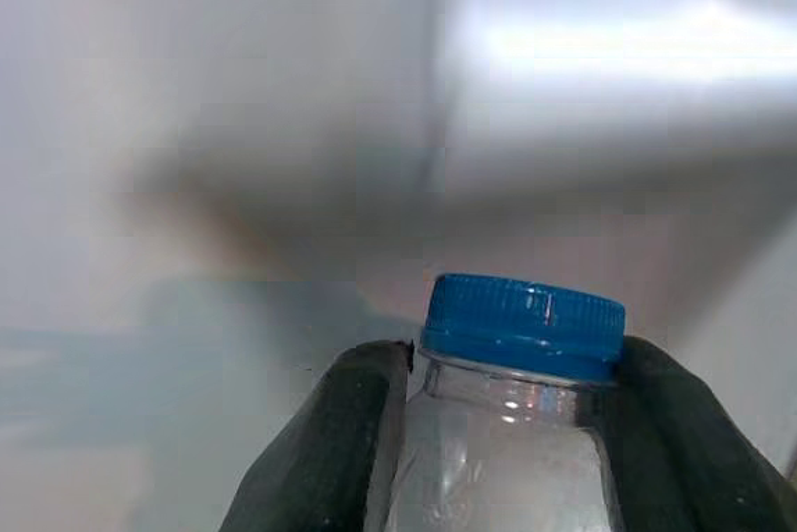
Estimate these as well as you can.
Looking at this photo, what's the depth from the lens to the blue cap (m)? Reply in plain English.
Approximately 0.083 metres.
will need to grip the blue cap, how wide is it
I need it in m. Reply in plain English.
That'd be about 0.013 metres.
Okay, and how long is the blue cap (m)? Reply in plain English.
Roughly 0.031 metres.
